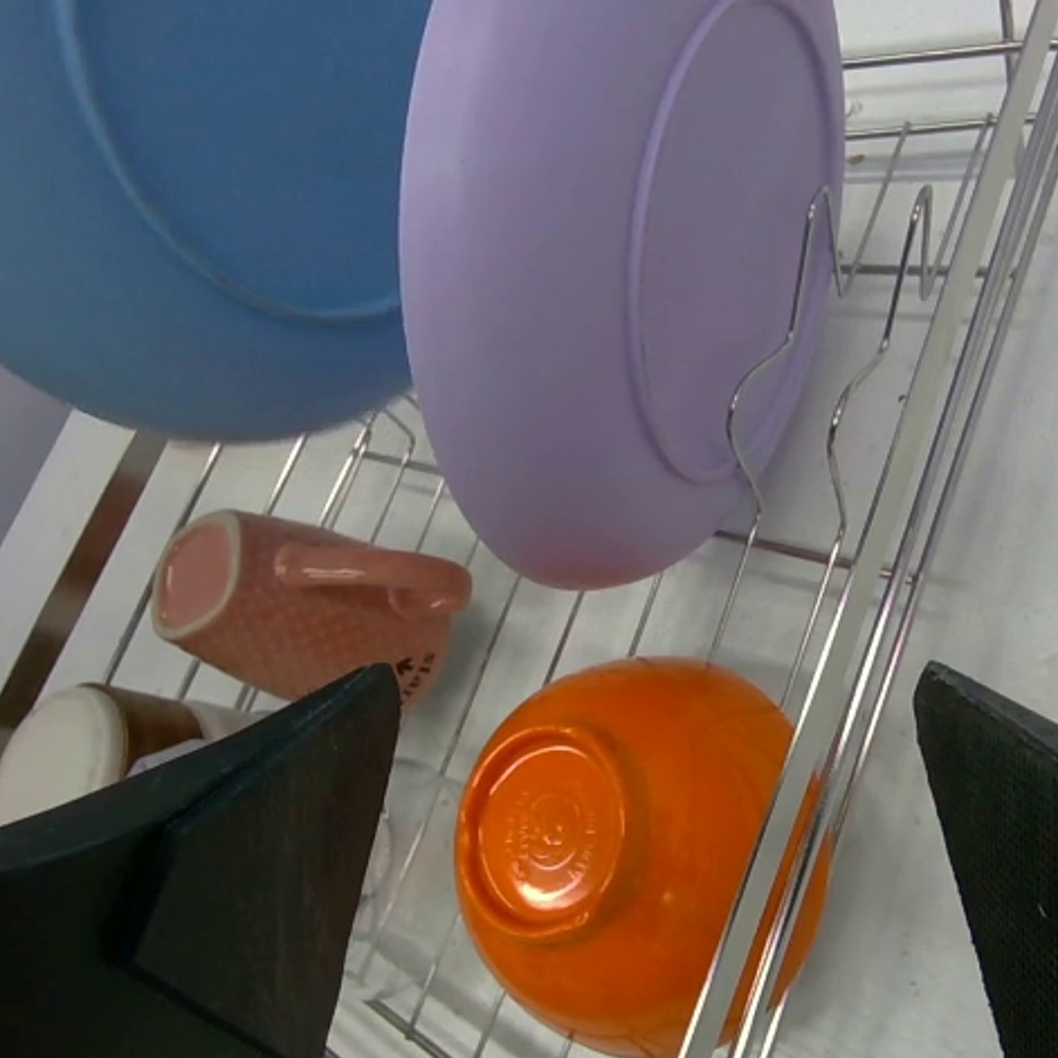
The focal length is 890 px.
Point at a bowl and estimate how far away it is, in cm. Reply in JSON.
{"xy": [618, 796], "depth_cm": 21.8}
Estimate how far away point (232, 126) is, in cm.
19.8
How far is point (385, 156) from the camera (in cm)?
22.1
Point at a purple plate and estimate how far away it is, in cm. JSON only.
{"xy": [618, 162], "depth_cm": 17.0}
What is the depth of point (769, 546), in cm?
28.9
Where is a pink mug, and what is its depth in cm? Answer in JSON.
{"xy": [288, 605], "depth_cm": 28.5}
